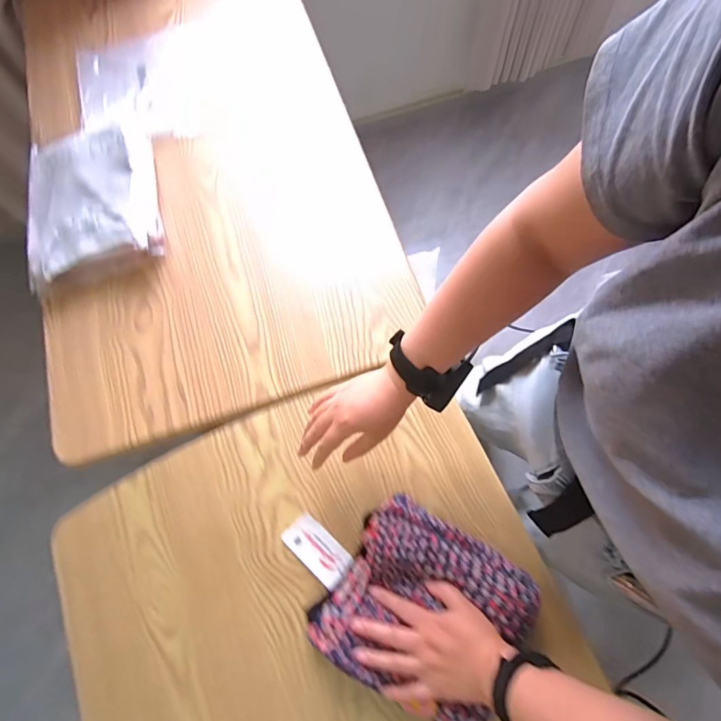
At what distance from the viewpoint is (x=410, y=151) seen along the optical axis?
1592mm

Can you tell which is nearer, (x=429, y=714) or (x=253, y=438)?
(x=429, y=714)

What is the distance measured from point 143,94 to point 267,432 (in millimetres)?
715

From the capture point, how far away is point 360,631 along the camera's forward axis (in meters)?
0.483

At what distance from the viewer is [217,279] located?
0.713m

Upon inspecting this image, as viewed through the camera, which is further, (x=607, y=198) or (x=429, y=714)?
(x=429, y=714)

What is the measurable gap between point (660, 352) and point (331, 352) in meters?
0.475

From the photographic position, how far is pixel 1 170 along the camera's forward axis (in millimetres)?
1280

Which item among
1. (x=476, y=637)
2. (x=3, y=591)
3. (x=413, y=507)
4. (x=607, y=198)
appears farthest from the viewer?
(x=3, y=591)

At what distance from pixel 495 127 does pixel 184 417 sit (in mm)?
1570

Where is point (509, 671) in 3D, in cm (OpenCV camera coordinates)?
(13.6, 28.5, 39.5)

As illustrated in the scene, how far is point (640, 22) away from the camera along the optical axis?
223 mm

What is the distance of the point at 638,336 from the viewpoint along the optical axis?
0.220m

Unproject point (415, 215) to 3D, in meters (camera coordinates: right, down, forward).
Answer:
(0.199, -0.533, 1.597)

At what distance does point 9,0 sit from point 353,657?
1.507m

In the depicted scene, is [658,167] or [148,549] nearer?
[658,167]

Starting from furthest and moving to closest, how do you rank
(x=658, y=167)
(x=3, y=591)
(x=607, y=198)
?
1. (x=3, y=591)
2. (x=607, y=198)
3. (x=658, y=167)

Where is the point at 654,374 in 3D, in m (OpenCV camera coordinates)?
(0.143, 0.007, 0.211)

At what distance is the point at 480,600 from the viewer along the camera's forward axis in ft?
1.559

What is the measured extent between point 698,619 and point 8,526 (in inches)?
74.28

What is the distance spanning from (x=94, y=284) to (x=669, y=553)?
0.791 meters

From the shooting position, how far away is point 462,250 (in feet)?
5.049

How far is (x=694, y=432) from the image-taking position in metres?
0.203
